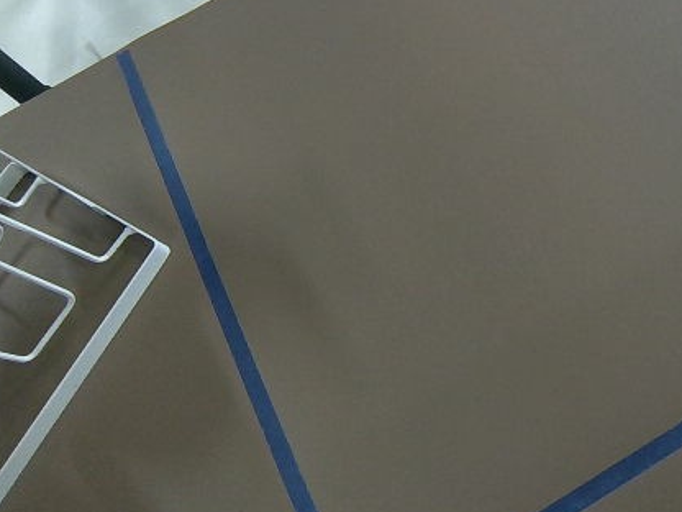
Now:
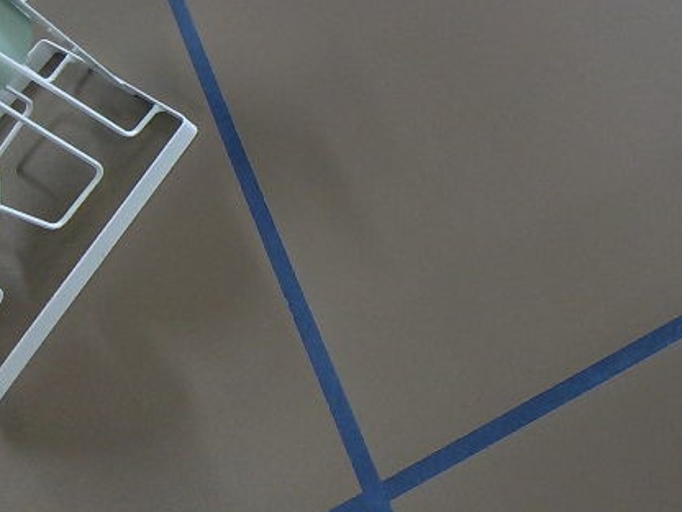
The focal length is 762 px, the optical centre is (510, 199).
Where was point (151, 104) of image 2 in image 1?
[123, 226]
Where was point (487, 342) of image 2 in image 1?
[466, 468]
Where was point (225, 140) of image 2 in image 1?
[197, 260]
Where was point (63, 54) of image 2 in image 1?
[33, 176]
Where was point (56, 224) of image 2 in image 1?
[27, 356]
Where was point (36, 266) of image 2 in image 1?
[9, 401]
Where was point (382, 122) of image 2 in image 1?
[355, 238]
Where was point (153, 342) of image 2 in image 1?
[128, 477]
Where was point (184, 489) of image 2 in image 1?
out of view
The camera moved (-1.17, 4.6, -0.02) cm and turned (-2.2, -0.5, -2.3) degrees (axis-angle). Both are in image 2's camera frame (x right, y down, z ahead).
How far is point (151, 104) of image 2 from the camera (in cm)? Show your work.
Same point in image 1: (123, 226)
Lens distortion: small
With the camera's turn undone = (123, 226) rotated by (2.2, 0.5, 2.3) degrees = (131, 181)
Parallax in y = 181 - 104 = 77 px
Pixels from centre = 181 - 199 = -18 px
Depth = (focal length * move down - pixels from centre * move ahead) / parallax = (762 * 4.6 - (-18) * (-0.02)) / 77 = (3505.2 - 0.36) / 77 = 3504.84 / 77 = 45.5 cm
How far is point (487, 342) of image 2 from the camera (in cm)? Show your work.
Same point in image 1: (466, 468)
Lens distortion: small
With the camera's turn undone = (466, 468) rotated by (2.2, 0.5, 2.3) degrees = (463, 434)
Parallax in y = 434 - 342 = 92 px
Pixels from centre = 434 - 199 = 235 px
Depth = (focal length * move down - pixels from centre * move ahead) / parallax = (762 * 4.6 - 235 * (-0.02)) / 92 = (3505.2 - (-4.7)) / 92 = 3509.9 / 92 = 38.2 cm
